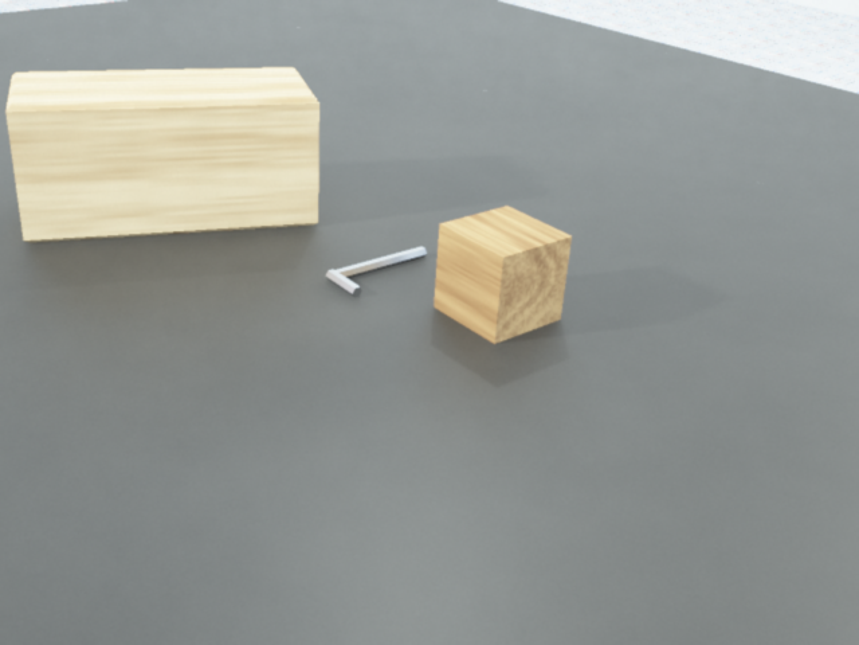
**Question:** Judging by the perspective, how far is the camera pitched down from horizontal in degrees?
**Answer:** 28 deg.

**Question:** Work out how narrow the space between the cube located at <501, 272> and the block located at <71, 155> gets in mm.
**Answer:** 66 millimeters.

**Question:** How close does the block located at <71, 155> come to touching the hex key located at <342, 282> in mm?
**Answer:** 35 millimeters.

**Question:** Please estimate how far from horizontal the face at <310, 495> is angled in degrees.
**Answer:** 0 deg.

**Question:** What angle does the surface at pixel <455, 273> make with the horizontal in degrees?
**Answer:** 90 deg.

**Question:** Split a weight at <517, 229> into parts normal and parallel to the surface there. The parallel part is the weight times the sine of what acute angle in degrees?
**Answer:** 0 deg.

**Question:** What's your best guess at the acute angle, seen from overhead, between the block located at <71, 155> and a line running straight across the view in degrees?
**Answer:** 17 deg.

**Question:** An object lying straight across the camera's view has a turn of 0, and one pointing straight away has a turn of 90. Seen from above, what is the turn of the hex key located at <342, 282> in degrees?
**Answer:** 39 deg.

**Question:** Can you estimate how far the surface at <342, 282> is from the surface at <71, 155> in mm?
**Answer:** 91 millimeters.

